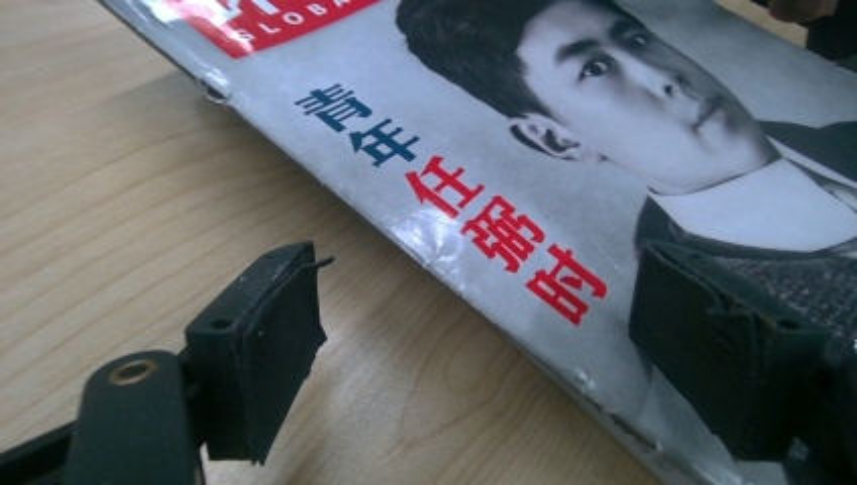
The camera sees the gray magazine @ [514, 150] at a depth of 13.8 cm.
